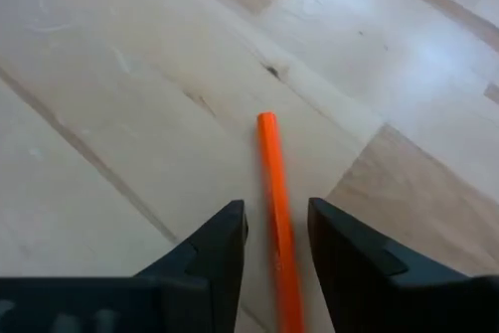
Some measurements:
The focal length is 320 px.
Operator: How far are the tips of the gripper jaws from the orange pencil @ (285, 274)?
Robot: 0.020 meters.
